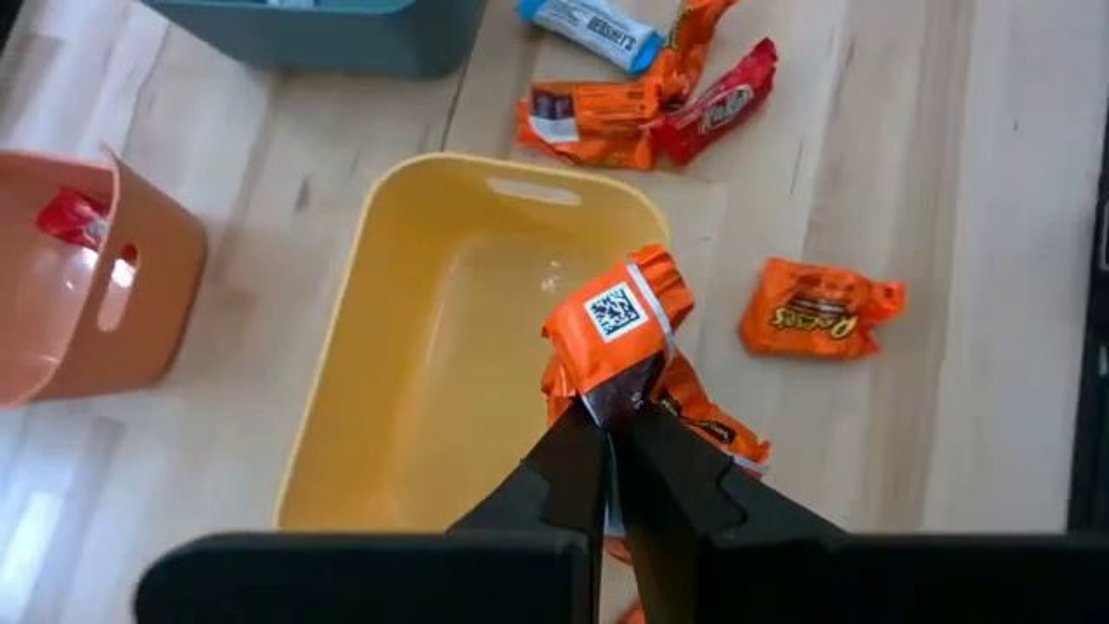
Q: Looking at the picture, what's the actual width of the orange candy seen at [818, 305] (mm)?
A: ~63 millimeters
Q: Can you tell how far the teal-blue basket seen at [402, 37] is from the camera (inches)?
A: ~12 inches
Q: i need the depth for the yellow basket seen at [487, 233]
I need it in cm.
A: ~32 centimeters
